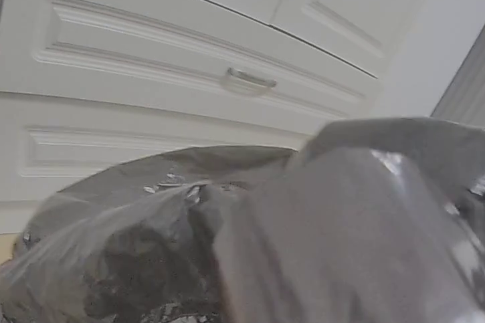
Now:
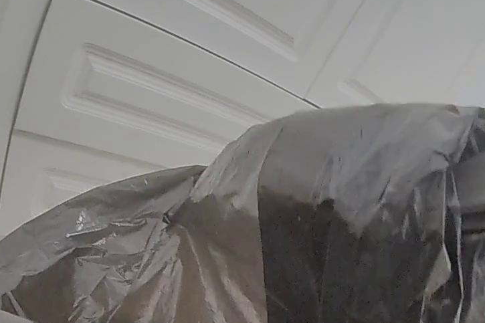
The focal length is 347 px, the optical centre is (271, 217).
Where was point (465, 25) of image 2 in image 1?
out of view
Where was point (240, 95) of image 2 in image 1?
[207, 27]
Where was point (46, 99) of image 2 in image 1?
[18, 56]
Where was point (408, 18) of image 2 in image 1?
out of view
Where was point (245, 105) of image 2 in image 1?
[212, 36]
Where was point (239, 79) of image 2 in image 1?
[204, 12]
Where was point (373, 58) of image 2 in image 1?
out of view
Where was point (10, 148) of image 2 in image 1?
out of view
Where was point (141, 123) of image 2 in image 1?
[114, 67]
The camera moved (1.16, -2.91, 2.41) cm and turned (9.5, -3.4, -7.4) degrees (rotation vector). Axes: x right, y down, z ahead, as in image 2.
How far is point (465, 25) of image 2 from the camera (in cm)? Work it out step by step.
Same point in image 1: out of view, so can't triangulate
Depth ≈ 62.7 cm
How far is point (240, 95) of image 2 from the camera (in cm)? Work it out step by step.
Same point in image 1: (207, 27)
Lens distortion: too large to triangulate
Depth ≈ 50.2 cm
